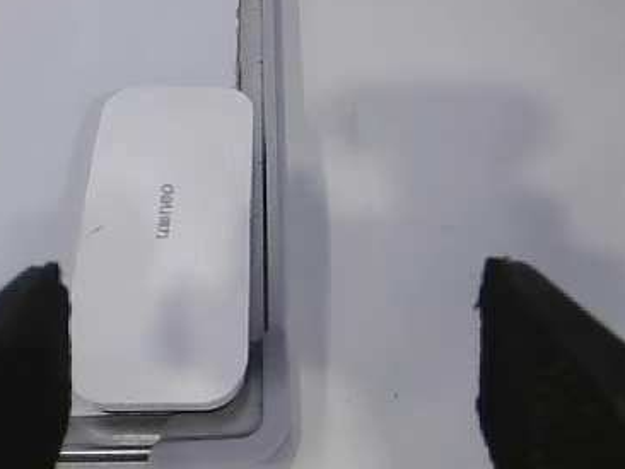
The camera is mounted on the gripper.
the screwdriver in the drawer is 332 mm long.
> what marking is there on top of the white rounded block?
small grey lettering, like a brand name
> How much distance separates the camera from pixel <58, 70>? Answer in a sentence.
From the lens, pixel <58, 70> is about 0.373 metres away.
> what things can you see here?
there's a white rounded block on the corner of a grey-edged white board, a pale surface beside it, and dark gripper fingers at the sides.
> Distance from camera: which is greater, the white eraser near <166, 248> or pixel <0, 156>? Answer in a sentence.
Looking at the white eraser near <166, 248> and pixel <0, 156>, the one further back is pixel <0, 156>.
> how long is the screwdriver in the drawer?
332 mm
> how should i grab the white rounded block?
gently, by its long sides
